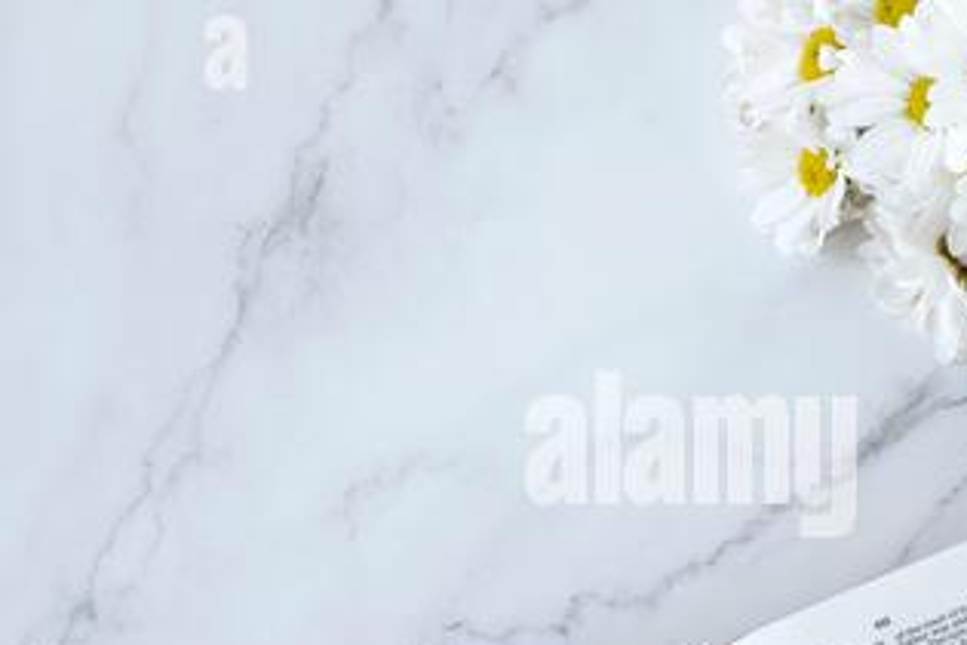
In the real world, the longest dimension of the white daisy flower located at x=888, y=115 is about 4.4 cm.
The white daisy flower located at x=888, y=115 sits 76.8 cm from the camera.
